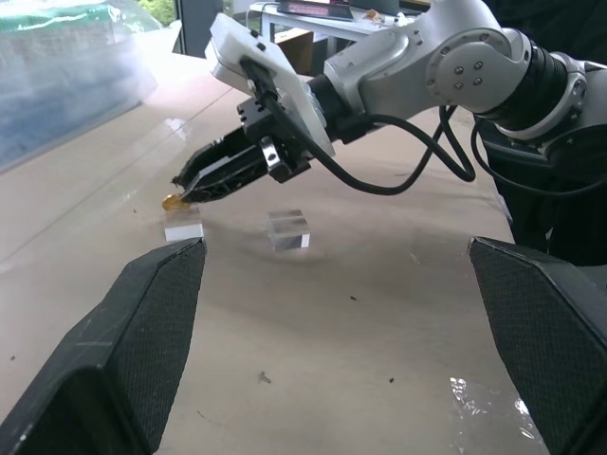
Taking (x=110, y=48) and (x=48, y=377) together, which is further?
(x=110, y=48)

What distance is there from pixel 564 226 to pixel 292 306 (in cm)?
77.3

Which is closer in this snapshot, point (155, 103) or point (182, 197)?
point (182, 197)

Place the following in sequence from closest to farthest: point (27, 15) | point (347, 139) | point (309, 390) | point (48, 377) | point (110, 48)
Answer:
point (48, 377)
point (309, 390)
point (347, 139)
point (27, 15)
point (110, 48)

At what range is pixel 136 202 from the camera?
339 mm

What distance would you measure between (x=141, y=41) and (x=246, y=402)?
49.0 centimetres

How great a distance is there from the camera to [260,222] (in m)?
0.325

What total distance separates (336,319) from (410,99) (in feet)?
0.517

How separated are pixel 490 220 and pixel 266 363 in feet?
0.841

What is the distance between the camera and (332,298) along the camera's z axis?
0.854 ft

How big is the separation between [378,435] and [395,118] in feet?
0.654

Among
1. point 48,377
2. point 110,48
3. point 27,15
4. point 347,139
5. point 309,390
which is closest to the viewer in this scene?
point 48,377

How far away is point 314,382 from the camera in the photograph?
20.8 centimetres

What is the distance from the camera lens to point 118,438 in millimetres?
60

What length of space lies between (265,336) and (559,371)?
0.184m

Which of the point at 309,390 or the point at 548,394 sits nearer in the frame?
the point at 548,394

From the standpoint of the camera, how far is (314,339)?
0.231m

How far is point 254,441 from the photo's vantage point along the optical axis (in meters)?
0.180

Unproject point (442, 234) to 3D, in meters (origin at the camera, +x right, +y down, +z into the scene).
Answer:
(0.122, 0.005, 0.329)

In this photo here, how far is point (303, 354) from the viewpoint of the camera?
0.728 ft

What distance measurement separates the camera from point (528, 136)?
0.282 meters

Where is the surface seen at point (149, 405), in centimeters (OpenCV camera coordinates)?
(-2.7, 3.1, 6.6)

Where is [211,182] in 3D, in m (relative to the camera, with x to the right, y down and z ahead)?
(-0.069, -0.035, 0.280)
